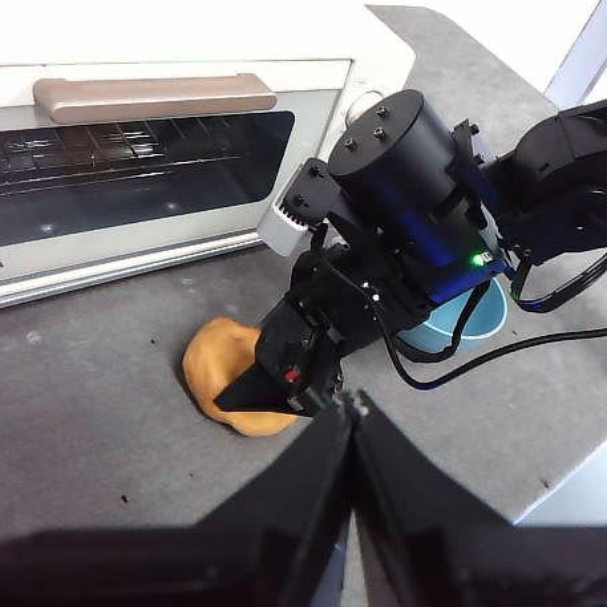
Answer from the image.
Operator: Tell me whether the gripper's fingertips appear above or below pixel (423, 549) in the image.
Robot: Above
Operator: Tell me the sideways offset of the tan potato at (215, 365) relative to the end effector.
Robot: 0.09 meters left
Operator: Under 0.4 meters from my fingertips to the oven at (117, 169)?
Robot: Yes
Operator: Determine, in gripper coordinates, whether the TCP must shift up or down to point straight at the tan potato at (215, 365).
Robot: Down
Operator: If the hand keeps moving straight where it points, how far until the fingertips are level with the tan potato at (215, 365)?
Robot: 0.25 meters
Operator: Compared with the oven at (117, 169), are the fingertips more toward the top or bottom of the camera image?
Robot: Bottom
